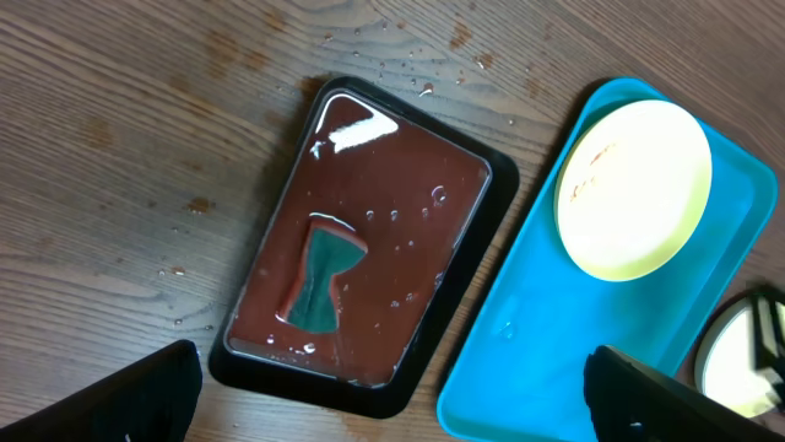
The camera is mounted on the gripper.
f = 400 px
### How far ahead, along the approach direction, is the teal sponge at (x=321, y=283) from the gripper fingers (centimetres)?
Approx. 23.2 cm

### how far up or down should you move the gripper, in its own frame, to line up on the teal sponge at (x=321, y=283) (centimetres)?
13.8 cm down

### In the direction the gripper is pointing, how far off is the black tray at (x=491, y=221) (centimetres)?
Approx. 26.8 cm

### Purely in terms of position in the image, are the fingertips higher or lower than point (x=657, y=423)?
Higher

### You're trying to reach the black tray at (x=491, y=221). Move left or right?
Right

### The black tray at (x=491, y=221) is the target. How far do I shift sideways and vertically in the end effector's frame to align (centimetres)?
9.1 cm right / 9.3 cm down

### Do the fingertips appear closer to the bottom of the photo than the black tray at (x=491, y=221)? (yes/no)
Yes

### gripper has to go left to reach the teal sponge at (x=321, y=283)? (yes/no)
Yes

